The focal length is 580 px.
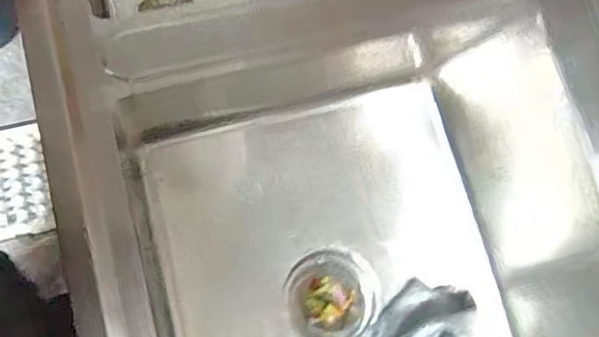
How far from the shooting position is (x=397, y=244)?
0.807m

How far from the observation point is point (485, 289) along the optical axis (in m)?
0.836

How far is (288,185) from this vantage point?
75.9 centimetres

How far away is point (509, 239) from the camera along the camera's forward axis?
0.750m

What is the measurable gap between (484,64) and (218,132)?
315 mm

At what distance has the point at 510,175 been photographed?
0.718 m

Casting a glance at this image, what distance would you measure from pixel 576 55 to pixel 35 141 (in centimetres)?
100.5

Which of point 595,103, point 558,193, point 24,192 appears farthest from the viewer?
point 24,192

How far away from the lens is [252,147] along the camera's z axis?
0.745 metres

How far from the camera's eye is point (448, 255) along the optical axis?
83.1 centimetres

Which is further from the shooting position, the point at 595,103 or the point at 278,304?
the point at 278,304

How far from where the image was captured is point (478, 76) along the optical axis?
68.8 cm

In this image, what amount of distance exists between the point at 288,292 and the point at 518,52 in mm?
383

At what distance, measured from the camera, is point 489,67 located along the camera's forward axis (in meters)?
0.672

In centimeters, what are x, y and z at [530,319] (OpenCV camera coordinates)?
(26.1, 17.3, 74.8)

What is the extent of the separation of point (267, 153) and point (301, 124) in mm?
58

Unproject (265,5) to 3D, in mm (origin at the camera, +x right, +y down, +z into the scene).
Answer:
(-31, -146, 513)

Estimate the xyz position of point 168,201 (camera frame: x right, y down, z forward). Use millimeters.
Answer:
(-170, 43, 734)

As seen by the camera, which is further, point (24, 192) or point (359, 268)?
point (24, 192)

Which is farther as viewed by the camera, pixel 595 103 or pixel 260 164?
pixel 260 164

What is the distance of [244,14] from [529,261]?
0.452 m

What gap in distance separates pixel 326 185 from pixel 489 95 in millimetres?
218

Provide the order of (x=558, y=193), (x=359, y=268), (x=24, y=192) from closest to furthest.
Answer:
(x=558, y=193), (x=359, y=268), (x=24, y=192)
